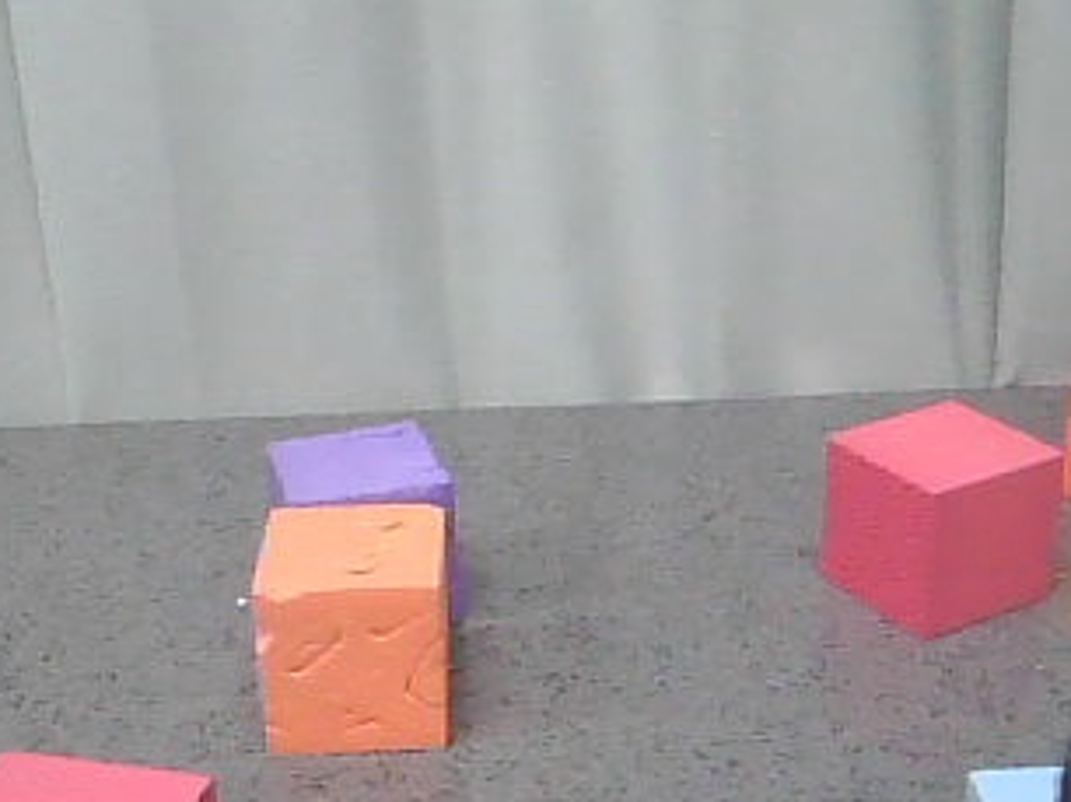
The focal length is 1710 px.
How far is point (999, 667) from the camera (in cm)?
60.4
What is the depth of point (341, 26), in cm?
75.8
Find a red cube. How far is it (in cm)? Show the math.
Pixel: (939, 534)
Edges: (827, 520), (1058, 520)
Size in the image = 1058 - 827 = 231 px
True size ≈ 8.3 cm
Distance from the camera = focal length × true size / size in the image = 1710 × 8.3 / 231 = 61.4 cm
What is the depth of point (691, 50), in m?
0.761
